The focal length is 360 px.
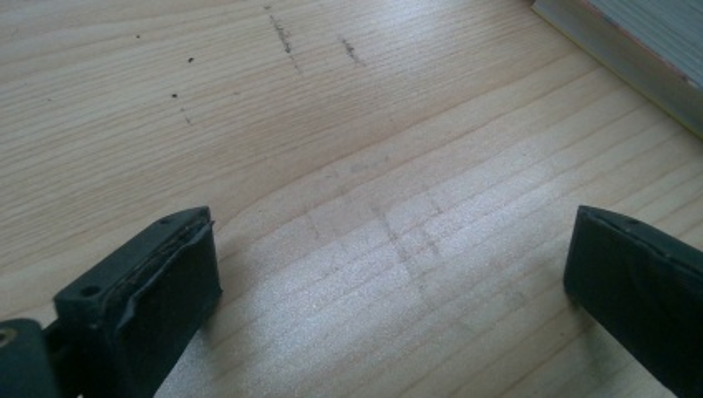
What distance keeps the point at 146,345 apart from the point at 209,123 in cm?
8.0

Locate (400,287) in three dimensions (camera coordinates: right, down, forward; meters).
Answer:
(0.013, 0.024, 0.097)

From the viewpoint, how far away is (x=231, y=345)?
0.091 meters

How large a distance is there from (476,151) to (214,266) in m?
0.085

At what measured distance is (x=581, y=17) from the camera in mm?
128

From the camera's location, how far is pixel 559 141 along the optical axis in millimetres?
117

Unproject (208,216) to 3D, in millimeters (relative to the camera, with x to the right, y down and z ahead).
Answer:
(-33, 4, 83)

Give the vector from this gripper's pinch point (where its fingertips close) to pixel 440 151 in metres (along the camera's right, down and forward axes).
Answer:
(0.019, -0.023, 0.002)

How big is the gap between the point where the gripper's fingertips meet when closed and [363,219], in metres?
0.010

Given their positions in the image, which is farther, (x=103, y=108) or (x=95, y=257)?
(x=103, y=108)

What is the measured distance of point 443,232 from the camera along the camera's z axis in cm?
10.4

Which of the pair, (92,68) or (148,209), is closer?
(148,209)

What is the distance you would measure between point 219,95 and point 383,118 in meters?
0.059

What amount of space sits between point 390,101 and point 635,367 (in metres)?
0.101

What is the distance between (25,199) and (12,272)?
0.92 inches

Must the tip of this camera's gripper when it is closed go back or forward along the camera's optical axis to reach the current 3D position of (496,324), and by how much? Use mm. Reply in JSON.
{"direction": "back", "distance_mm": 21}

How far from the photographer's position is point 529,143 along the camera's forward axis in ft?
0.384

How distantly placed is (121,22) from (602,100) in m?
0.186

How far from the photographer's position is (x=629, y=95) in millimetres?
126

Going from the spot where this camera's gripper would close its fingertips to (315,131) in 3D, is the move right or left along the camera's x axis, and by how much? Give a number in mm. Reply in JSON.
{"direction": "left", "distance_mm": 22}

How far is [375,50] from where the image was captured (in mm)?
136

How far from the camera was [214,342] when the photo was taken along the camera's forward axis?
0.300 feet

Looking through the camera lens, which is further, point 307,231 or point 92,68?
point 92,68

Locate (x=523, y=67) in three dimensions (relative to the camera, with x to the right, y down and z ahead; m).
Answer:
(0.063, -0.049, 0.132)

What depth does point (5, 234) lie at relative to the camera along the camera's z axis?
0.345 ft
